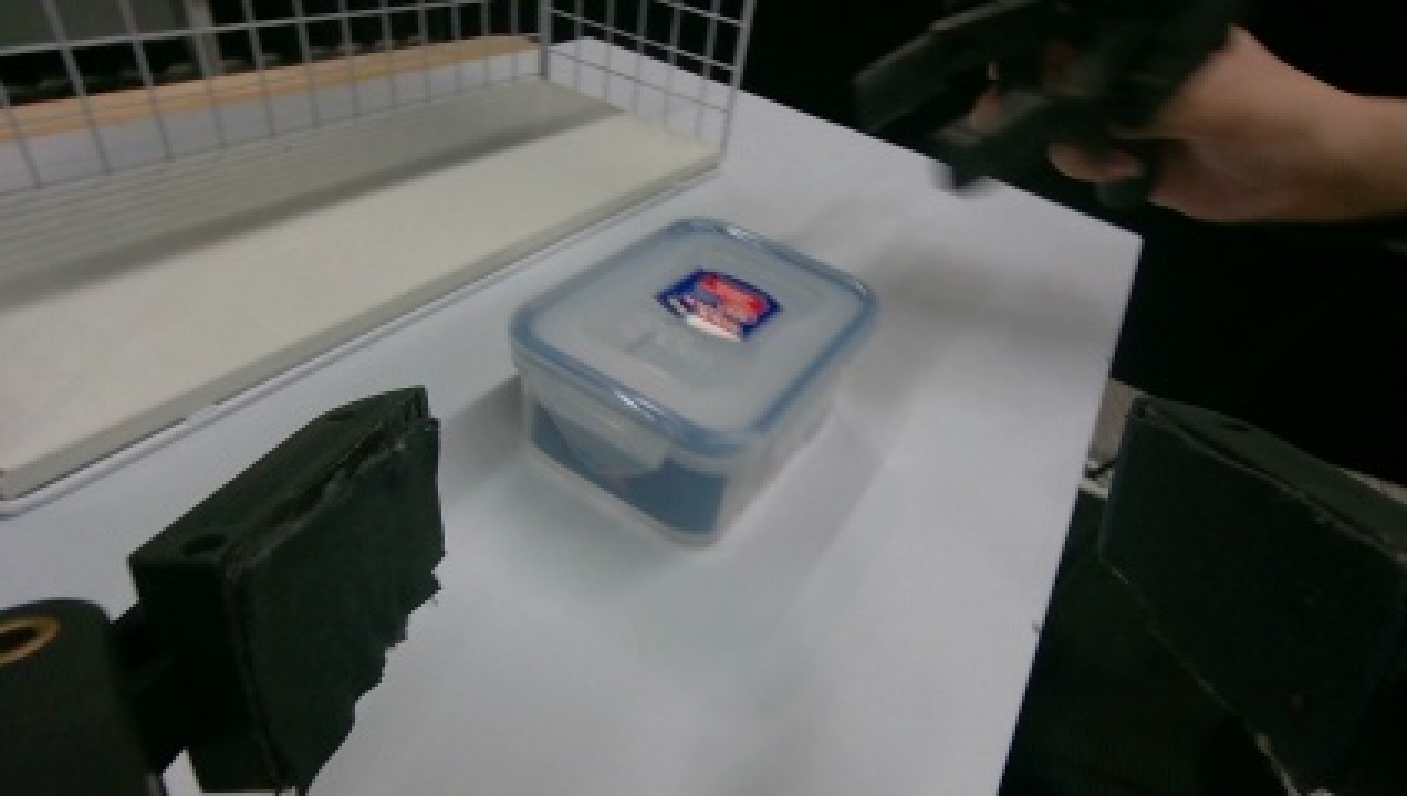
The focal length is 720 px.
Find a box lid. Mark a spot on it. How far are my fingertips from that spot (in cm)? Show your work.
Where the fingertips would meet: at (765, 446), depth ≈ 11.4 cm
Box lid: at (701, 330), depth ≈ 23.7 cm
Forward = object depth - fingertip depth = 23.7 - 11.4 = 12.3 cm
Right of the fingertips ≈ -1.0 cm
Down from the fingertips ≈ -3.0 cm
Distance = √(forward² + right² + down²) = √(12.3² + (-1.0)² + (-3.0)²) = 12.7 cm
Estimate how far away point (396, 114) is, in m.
0.420
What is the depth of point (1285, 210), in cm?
30.8
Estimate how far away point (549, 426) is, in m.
0.235
